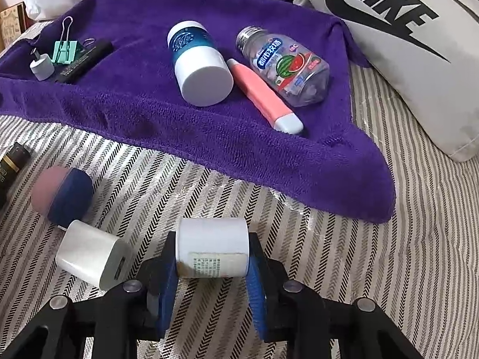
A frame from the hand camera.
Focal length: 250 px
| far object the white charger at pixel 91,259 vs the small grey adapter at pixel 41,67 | the small grey adapter |
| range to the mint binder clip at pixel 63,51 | 0.205 m |
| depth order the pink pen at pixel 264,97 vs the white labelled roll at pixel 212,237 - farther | the pink pen |
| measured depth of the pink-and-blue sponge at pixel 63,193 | 0.119 m |
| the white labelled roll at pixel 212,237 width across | 0.030 m |
